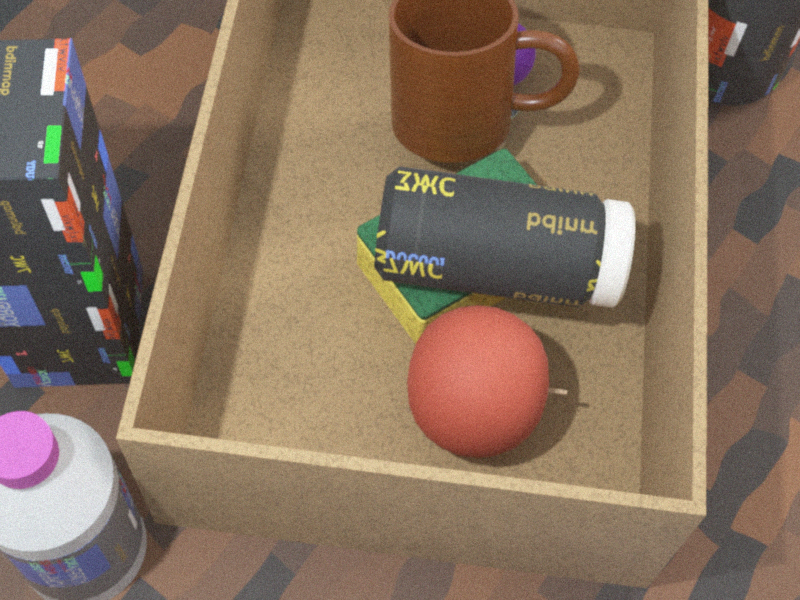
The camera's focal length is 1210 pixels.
Seen from the camera, the mug at (466, 84) lies at a depth of 661 mm.
The jar at (503, 238) lies at roughly 613 mm from the camera.
In this image, the depth of the bottle at (66, 509) is roughly 524 mm.
Behind the point at (325, 490), at a greater camera distance, sits the point at (558, 142), by 202 mm.
Depth comparison of the box at (61, 229) and the point at (520, 577): the farther is the point at (520, 577).
